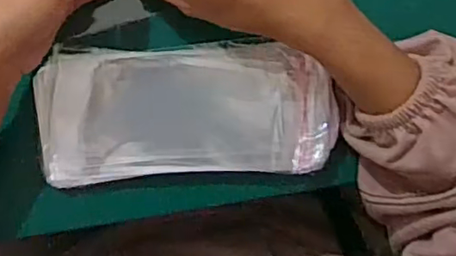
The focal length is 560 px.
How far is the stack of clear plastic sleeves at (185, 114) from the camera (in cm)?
37.0
